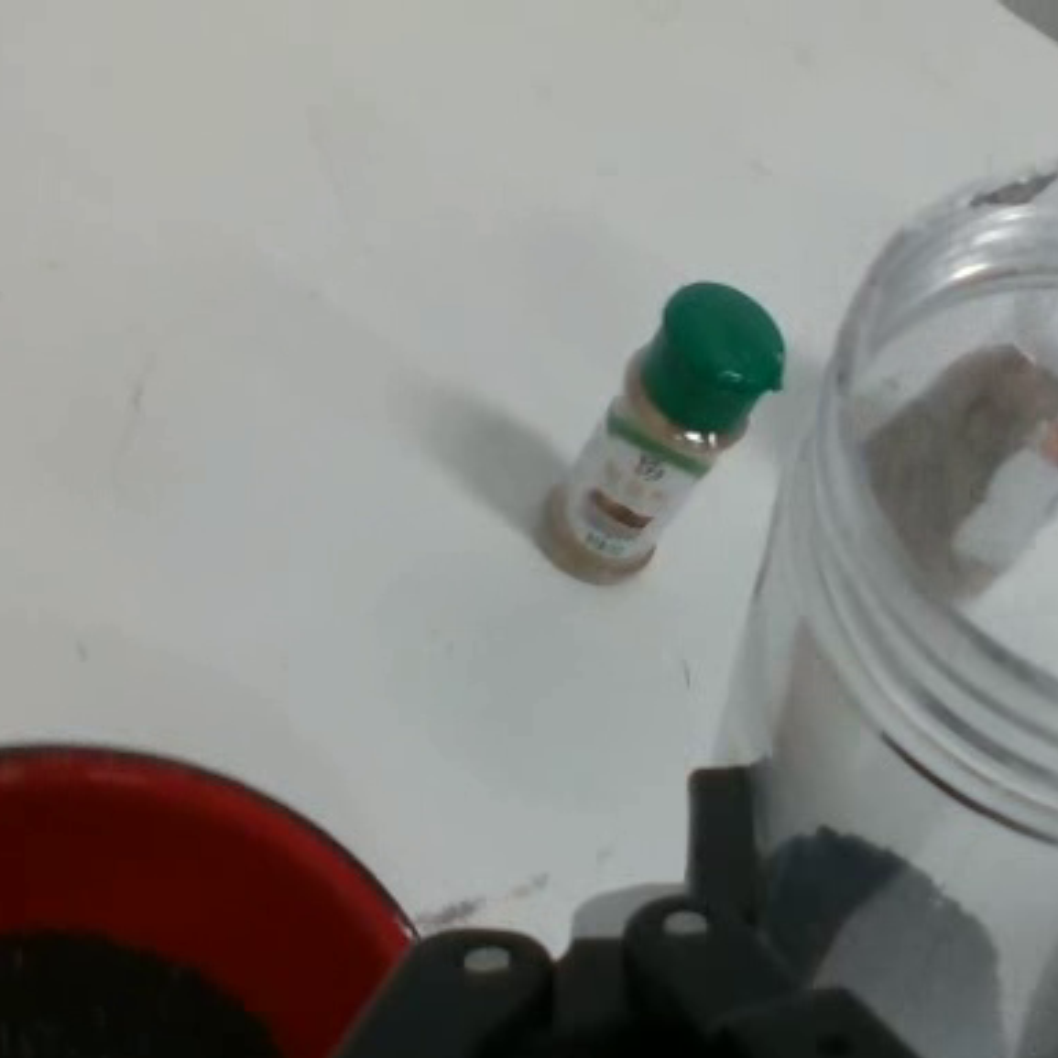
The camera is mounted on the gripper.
direction to move the small green-capped spice bottle to reach the red bowl at (152, 853), left or right: left
Toward the red bowl at (152, 853), the small green-capped spice bottle must move in the image in this vertical direction: down.
